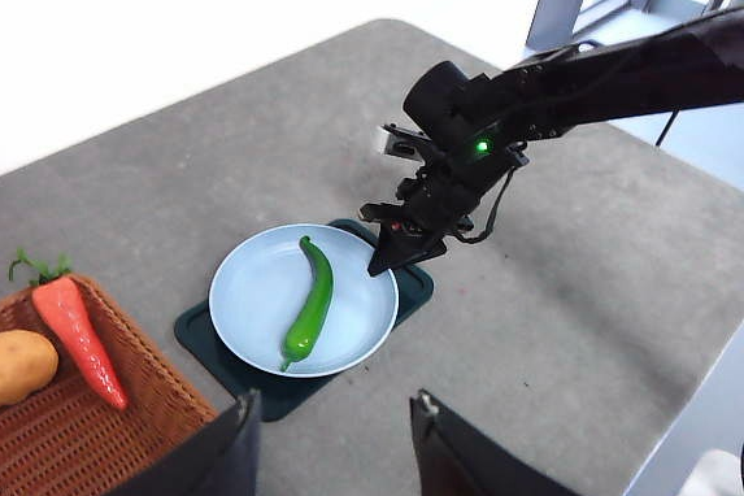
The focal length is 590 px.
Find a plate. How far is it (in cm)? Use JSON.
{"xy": [260, 285], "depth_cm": 67.4}
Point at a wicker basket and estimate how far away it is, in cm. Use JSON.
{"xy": [33, 460], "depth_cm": 51.2}
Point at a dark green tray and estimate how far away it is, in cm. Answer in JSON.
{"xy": [283, 394], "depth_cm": 58.3}
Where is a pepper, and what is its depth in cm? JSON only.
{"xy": [304, 333], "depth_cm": 61.1}
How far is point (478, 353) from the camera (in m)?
0.636
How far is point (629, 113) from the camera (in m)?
0.423
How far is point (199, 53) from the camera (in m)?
0.883
